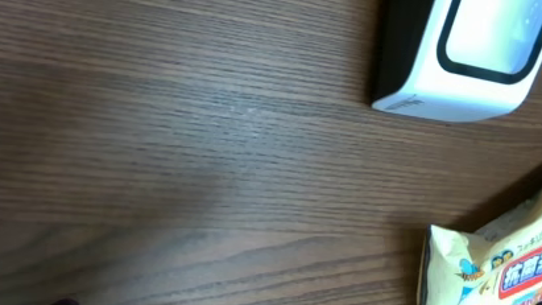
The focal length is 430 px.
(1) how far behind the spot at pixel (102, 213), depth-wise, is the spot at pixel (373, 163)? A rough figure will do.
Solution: Roughly 0.05 metres farther from the camera.
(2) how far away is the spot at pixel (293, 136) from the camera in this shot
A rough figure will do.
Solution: Looks like 0.29 metres.
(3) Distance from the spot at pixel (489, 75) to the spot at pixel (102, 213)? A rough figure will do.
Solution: Roughly 0.25 metres.
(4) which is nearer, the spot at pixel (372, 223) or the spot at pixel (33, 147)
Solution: It looks like the spot at pixel (33, 147) is nearer.
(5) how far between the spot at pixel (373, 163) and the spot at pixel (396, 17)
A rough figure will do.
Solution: The distance is about 0.10 metres.
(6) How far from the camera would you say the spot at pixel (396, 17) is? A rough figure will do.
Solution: 0.27 metres from the camera.
